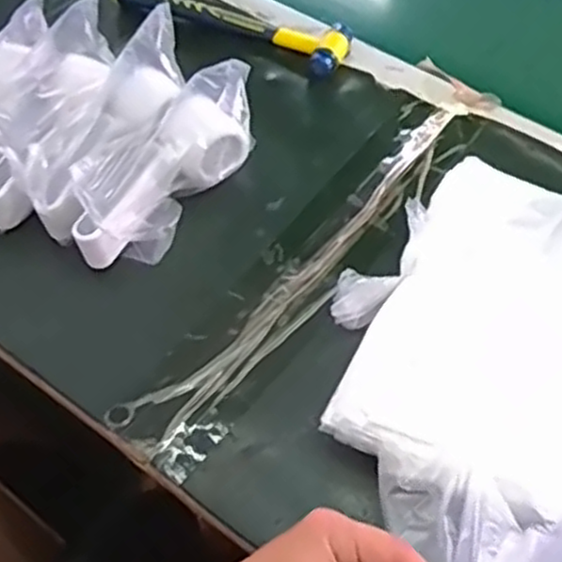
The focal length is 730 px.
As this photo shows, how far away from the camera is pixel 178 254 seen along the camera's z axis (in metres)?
0.651

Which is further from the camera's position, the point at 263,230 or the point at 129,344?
the point at 129,344

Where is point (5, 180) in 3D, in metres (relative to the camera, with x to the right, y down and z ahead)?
(-0.209, -0.076, 0.565)

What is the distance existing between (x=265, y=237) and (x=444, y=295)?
0.534 feet

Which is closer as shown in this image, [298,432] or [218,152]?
[298,432]

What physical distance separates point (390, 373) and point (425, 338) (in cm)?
3.7

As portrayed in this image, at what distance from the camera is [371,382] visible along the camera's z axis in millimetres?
459

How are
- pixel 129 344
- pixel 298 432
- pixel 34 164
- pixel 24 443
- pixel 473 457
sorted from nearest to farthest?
pixel 473 457 < pixel 298 432 < pixel 34 164 < pixel 129 344 < pixel 24 443

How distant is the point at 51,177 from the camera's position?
552 mm

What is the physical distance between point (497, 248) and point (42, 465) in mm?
770

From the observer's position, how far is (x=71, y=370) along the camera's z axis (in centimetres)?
68.1

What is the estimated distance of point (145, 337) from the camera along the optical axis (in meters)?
0.692

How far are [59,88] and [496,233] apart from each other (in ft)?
1.158

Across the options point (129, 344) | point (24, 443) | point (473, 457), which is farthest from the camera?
point (24, 443)

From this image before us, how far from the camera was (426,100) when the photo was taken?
668 millimetres

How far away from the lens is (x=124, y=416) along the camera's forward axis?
1.628 feet

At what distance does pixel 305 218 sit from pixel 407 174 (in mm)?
94

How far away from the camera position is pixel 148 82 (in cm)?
59.4

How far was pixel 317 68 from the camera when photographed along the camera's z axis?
27.10 inches

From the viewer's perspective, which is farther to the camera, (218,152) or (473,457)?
(218,152)

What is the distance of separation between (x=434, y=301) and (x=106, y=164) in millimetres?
260

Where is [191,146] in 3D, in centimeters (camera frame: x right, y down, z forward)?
(-6.8, -10.2, 56.5)

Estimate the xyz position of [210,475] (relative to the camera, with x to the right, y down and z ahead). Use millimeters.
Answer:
(-46, 126, 469)
